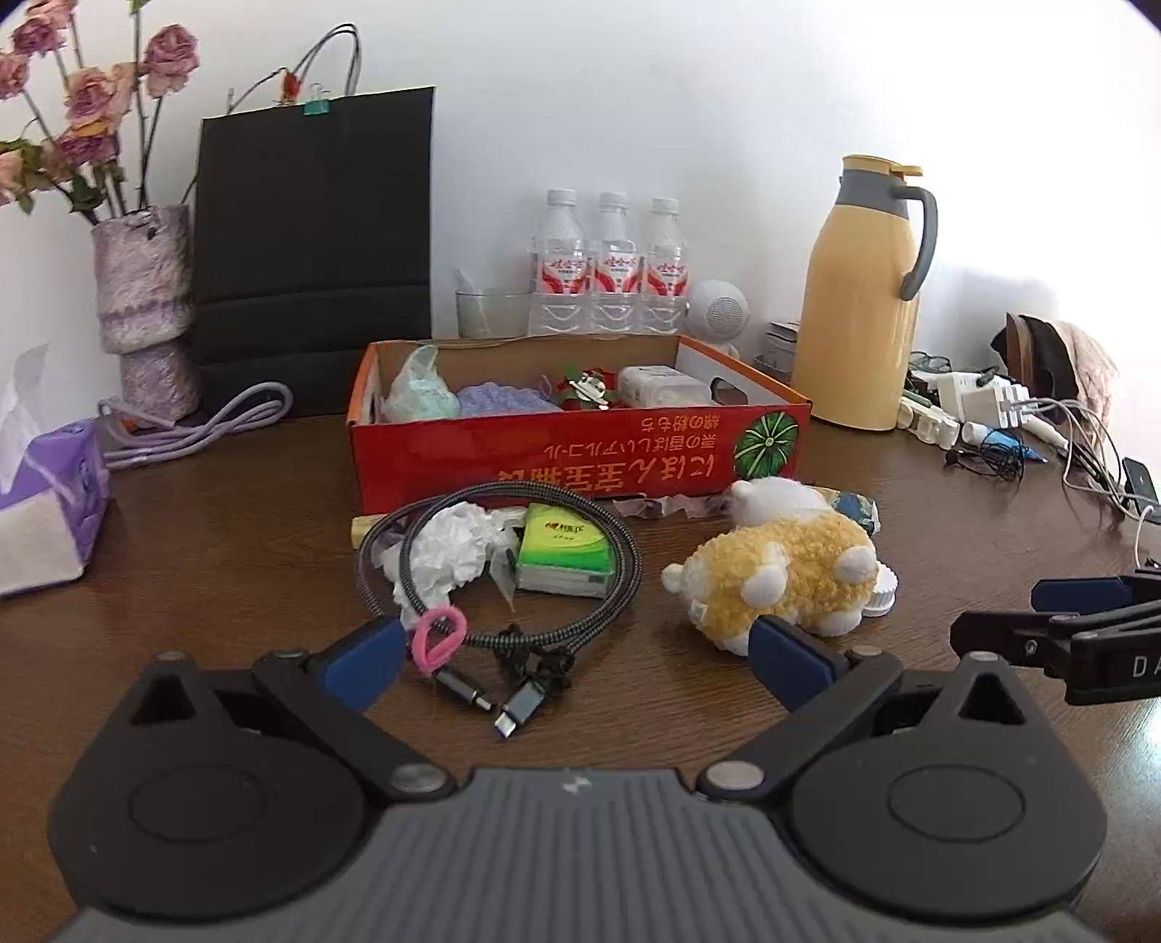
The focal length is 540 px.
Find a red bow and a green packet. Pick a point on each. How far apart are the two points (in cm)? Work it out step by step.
Red bow: at (588, 385), depth ~ 49.7 cm
Green packet: at (563, 548), depth ~ 28.3 cm
Gap across the image ~ 12.7 cm
Depth gap = 49.7 - 28.3 = 21.4 cm
Distance = sqrt(gap across the image**2 + depth gap**2) = sqrt(12.7**2 + 21.4**2) = 24.9 cm
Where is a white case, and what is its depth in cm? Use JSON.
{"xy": [665, 385], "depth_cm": 48.1}
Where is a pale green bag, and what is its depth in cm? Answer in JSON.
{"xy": [418, 385], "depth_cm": 42.8}
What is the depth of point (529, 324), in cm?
58.9
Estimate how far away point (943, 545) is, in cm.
34.0
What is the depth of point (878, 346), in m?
0.505
